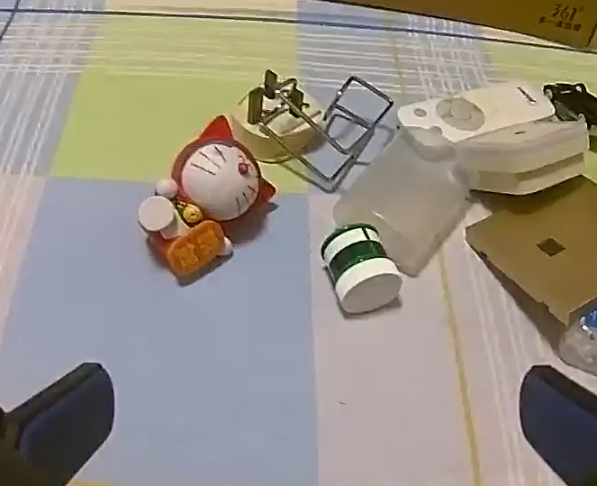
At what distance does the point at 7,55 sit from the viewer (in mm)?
419

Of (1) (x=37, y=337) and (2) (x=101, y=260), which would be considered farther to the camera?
(2) (x=101, y=260)

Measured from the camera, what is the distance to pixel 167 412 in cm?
28.0

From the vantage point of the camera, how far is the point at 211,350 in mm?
302

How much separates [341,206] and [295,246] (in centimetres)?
3.1

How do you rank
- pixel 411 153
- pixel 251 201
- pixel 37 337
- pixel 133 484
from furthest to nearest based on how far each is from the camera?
pixel 411 153 > pixel 251 201 > pixel 37 337 > pixel 133 484

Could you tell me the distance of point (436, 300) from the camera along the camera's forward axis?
1.090 ft

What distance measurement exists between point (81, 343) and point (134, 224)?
0.07 meters

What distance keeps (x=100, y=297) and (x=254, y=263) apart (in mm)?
78

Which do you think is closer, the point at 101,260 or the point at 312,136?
the point at 101,260

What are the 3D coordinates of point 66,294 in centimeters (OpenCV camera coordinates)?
(-11.2, 2.5, 31.1)

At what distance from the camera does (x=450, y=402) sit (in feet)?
0.97

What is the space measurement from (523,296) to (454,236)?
0.05 m

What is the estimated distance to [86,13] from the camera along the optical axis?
18.08 inches

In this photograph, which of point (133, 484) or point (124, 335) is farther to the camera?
point (124, 335)

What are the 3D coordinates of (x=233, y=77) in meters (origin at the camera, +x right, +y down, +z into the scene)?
(-0.043, -0.107, 0.426)

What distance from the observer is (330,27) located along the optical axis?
0.47m

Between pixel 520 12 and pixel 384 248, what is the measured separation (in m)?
0.27

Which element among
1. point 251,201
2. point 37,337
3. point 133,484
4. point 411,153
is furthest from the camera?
point 411,153

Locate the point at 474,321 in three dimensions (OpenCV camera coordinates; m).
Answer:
(0.088, 0.040, 0.326)

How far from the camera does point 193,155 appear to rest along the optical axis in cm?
31.9

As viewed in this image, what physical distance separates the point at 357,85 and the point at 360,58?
0.03 metres

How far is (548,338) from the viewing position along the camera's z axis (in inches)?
12.67
